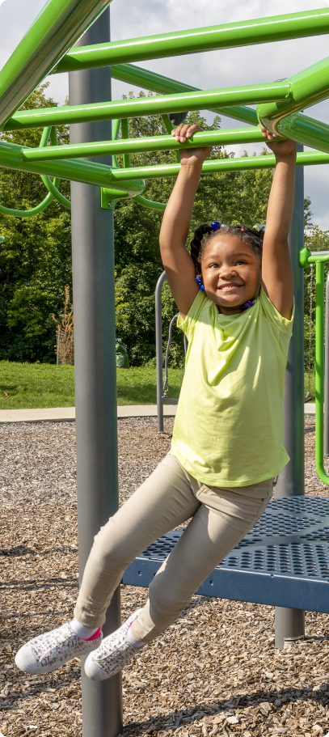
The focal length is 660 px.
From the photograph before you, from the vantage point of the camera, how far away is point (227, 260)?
182cm

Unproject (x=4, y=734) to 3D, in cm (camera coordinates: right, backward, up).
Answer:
(-63, -259, -143)

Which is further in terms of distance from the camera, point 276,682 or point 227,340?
point 276,682

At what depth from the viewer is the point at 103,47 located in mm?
1211

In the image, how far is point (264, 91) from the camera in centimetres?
119

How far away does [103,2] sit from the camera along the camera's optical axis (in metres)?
0.86

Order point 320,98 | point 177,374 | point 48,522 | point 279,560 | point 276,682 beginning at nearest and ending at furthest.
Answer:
point 320,98 < point 279,560 < point 276,682 < point 48,522 < point 177,374

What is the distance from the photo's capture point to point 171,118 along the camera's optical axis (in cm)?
218

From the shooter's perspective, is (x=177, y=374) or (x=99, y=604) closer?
(x=99, y=604)

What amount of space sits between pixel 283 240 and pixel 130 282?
21.2 m

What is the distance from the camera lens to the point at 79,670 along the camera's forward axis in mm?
3102

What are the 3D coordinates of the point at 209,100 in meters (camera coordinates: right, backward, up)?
(0.09, -1.25, 0.51)

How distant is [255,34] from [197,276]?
36.6 inches

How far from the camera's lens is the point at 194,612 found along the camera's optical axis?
12.0ft

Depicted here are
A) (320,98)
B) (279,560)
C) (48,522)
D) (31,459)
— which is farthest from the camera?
(31,459)

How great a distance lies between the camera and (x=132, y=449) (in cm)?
802

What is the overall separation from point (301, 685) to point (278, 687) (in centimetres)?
10

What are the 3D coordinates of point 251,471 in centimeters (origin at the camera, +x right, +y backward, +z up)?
(24, -179, -28)

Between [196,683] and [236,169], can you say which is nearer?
[236,169]

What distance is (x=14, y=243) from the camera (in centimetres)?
2203

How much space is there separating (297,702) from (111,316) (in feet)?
5.57

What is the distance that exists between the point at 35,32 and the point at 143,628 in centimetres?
152

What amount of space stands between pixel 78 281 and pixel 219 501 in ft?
2.81
